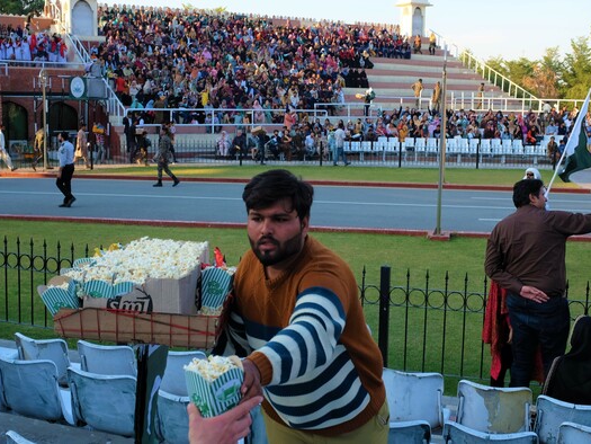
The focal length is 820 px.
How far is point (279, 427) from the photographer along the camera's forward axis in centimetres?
334

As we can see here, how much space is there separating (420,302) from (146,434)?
6392 millimetres

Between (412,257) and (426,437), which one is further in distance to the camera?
(412,257)

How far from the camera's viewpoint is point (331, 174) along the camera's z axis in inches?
1043

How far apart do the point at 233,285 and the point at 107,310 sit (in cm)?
51

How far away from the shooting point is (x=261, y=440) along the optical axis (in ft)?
15.6

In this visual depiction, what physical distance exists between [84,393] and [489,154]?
2904 centimetres

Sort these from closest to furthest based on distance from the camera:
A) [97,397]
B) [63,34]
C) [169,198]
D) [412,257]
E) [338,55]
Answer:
[97,397]
[412,257]
[169,198]
[63,34]
[338,55]

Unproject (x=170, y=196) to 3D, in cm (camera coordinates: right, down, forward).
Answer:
(-304, -62, 2012)

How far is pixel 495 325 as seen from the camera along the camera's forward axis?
22.6 feet

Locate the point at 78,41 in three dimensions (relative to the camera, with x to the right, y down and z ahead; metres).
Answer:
(-9.74, -8.11, 37.12)

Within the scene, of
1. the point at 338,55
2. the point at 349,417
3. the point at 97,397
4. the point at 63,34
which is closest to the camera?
the point at 349,417

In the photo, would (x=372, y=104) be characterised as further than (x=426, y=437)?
Yes

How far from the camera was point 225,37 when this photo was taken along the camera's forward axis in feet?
149

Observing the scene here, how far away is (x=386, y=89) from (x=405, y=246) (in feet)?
106

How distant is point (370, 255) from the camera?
41.8 feet

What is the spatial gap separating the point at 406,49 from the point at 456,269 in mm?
40032

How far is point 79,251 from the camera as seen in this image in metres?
12.6

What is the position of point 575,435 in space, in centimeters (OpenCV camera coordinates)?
(146, 111, 425)

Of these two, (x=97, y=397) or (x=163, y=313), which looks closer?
(x=163, y=313)

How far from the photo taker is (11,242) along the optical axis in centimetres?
1329

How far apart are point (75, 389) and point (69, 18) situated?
123ft

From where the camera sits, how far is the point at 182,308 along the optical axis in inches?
127
